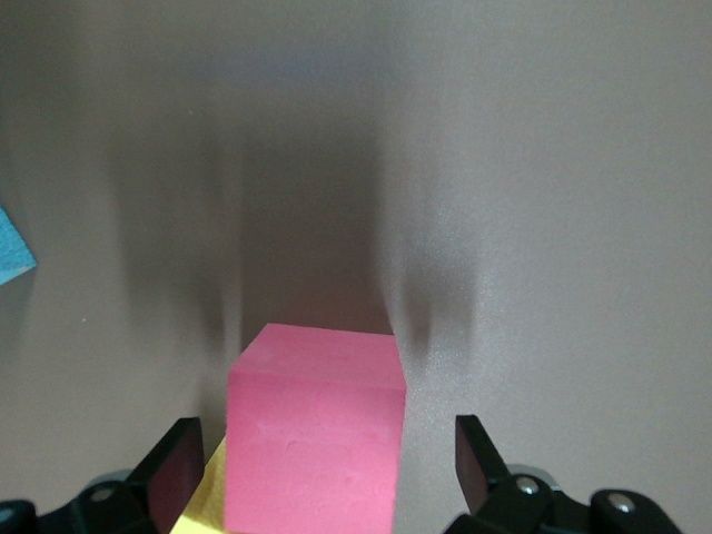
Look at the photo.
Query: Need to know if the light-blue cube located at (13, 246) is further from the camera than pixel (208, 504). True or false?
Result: true
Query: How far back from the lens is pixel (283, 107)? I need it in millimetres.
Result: 184 millimetres
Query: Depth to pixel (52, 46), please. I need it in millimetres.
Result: 183 millimetres
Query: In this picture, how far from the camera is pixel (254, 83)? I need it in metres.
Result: 0.183 metres
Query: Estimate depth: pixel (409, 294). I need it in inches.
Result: 7.6 inches
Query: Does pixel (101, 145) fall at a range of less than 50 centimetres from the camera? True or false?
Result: true
